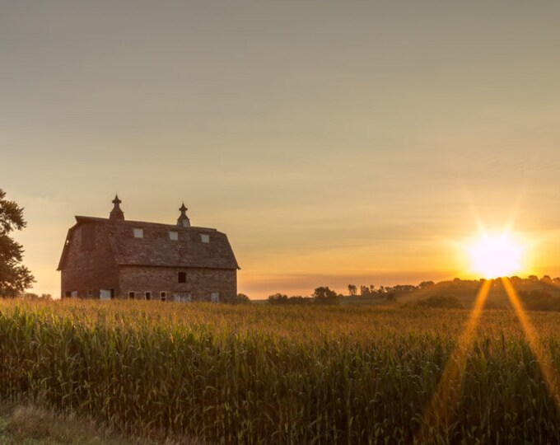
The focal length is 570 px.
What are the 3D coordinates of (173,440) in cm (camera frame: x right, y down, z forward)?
(-210, 428, 1116)

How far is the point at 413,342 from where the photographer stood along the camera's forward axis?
40.5 feet

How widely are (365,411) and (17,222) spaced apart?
43342 millimetres

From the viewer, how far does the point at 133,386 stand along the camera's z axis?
12703 mm

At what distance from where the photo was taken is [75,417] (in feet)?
40.9

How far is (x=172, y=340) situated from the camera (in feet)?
42.7

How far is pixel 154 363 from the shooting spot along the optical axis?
1255 centimetres

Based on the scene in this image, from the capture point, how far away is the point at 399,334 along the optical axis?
14.1 m

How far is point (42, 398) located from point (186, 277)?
1562 inches

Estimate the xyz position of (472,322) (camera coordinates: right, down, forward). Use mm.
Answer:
(8154, 4243, 24094)

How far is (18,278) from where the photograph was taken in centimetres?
4525

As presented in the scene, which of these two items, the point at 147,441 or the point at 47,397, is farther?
the point at 47,397

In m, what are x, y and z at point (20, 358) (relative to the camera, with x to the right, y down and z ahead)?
(-6.72, 3.51, 14.70)

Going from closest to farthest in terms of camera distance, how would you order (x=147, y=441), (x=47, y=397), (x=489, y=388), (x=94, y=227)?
(x=489, y=388), (x=147, y=441), (x=47, y=397), (x=94, y=227)

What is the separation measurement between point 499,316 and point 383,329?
1678 cm

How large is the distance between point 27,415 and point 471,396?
8.59 m

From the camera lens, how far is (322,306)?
4119 cm

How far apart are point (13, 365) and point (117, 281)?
110ft

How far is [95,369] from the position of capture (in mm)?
13320

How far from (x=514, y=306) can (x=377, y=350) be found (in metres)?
39.6

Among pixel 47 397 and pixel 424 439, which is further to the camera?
pixel 47 397

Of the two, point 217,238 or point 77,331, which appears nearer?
point 77,331

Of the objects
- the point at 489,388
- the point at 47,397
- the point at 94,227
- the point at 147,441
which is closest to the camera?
the point at 489,388
